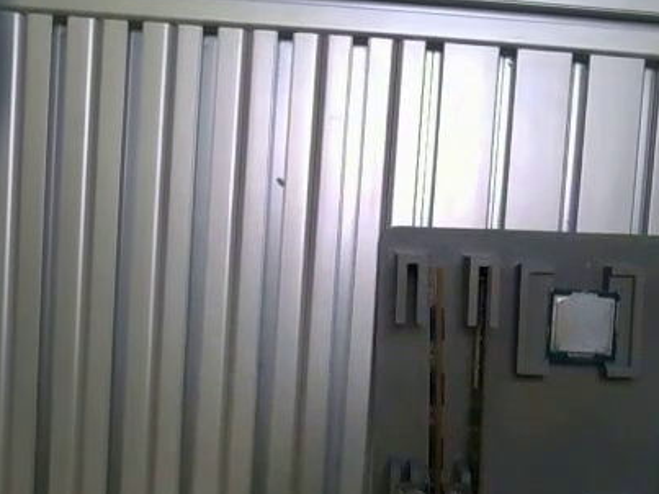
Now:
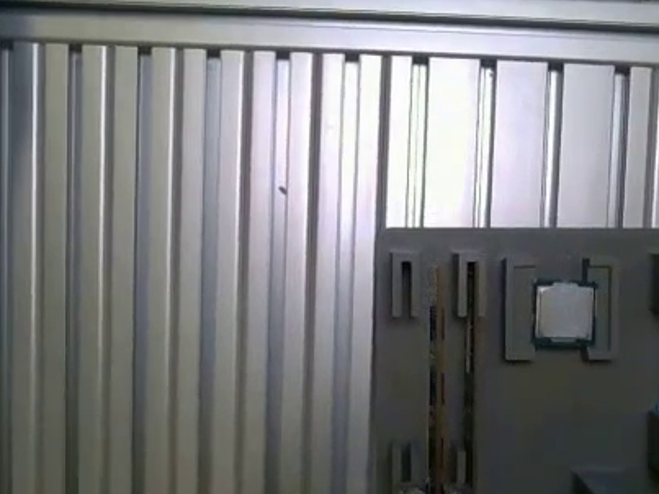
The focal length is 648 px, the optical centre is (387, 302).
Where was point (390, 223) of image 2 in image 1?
[395, 221]
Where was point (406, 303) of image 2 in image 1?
[411, 309]
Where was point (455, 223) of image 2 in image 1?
[466, 223]
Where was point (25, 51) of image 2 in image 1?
[5, 21]
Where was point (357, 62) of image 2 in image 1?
[366, 46]
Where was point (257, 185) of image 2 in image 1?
[253, 176]
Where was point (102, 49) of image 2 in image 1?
[89, 23]
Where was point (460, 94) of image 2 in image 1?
[476, 84]
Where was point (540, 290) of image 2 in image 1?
[557, 300]
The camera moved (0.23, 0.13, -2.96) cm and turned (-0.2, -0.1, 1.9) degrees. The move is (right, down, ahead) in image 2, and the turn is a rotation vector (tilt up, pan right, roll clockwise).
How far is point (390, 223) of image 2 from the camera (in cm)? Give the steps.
Match in image 1: (395, 221)
Lens distortion: small
Without the rotation = (395, 221) rotated by (0.2, 0.1, -1.9) degrees = (393, 218)
Disparity in y = 218 - 223 = -5 px, too small to triangulate
Depth ≈ 37.2 cm
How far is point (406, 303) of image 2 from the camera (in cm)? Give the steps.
Match in image 1: (411, 309)
Lens distortion: small
Without the rotation = (411, 309) rotated by (0.2, 0.1, -1.9) degrees = (412, 306)
Disparity in x = 412 - 406 = 6 px, too small to triangulate
Depth ≈ 36.4 cm
